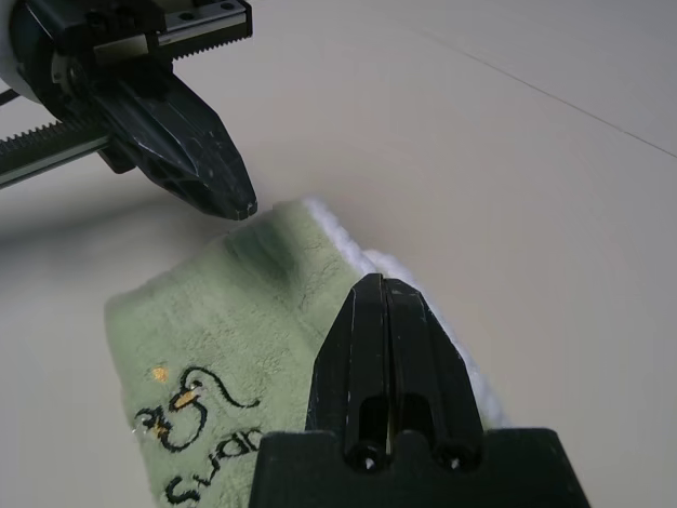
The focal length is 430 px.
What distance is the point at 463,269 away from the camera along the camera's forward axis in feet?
0.828

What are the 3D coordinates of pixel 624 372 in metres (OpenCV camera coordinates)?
(0.140, 0.058, 0.207)

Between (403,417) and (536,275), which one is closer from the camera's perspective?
(403,417)

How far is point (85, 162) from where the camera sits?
1.087 ft

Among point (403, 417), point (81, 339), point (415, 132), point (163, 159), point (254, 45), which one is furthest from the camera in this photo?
point (254, 45)

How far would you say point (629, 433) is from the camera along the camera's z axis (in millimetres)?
186

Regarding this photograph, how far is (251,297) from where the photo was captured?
0.195 metres

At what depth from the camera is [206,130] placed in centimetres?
15.6

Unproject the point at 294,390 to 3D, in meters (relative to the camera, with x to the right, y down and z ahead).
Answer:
(-0.017, 0.053, 0.164)

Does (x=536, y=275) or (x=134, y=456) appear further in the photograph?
(x=536, y=275)

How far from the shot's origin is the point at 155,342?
20.7 centimetres

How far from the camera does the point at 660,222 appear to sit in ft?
0.930

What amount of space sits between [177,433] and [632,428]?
0.198 m

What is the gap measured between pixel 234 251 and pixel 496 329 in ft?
0.478

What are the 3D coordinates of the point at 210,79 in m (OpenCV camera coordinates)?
(-0.131, -0.179, 0.433)

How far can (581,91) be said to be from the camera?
16.48 inches

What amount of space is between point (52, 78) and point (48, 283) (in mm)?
125

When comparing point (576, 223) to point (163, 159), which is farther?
point (576, 223)

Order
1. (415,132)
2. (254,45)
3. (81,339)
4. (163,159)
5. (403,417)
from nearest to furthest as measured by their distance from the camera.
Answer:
(403,417) < (163,159) < (81,339) < (415,132) < (254,45)

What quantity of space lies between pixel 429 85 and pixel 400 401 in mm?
405

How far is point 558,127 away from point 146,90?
0.342m

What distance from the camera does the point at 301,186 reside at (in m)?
0.307

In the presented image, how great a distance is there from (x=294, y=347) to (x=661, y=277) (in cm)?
22.4
